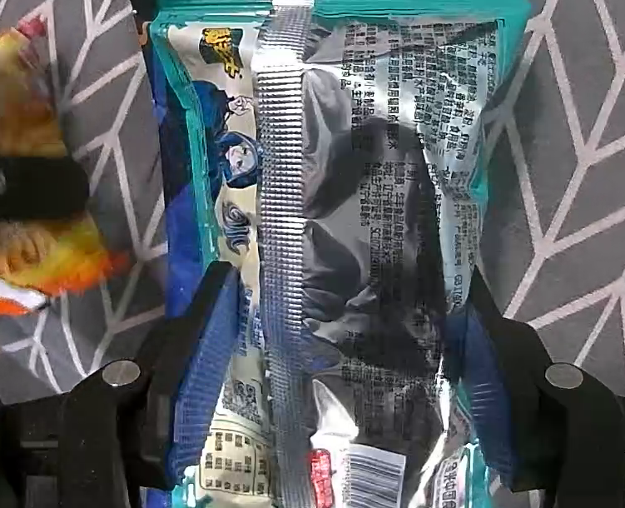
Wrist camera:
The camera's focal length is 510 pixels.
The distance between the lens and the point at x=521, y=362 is 8.7 centimeters.
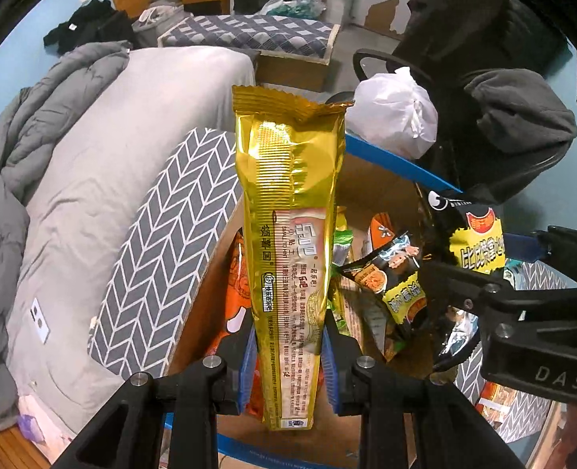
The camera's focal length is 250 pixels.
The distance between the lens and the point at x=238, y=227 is 20.5 centimeters.
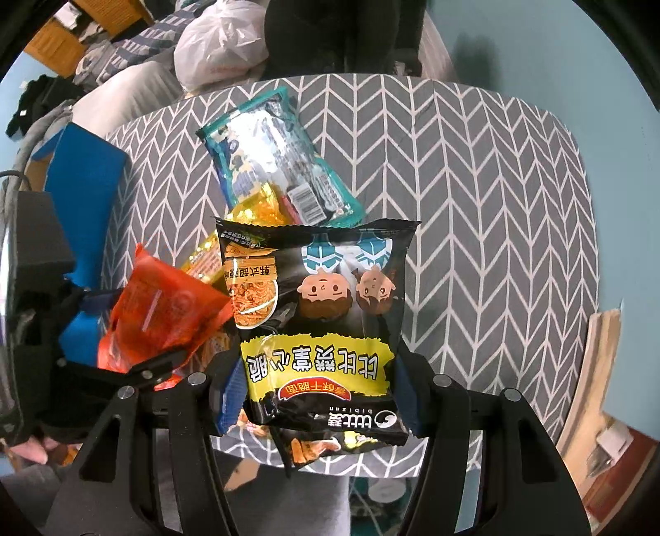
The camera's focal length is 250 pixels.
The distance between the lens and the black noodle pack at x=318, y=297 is 9.4 centimeters.
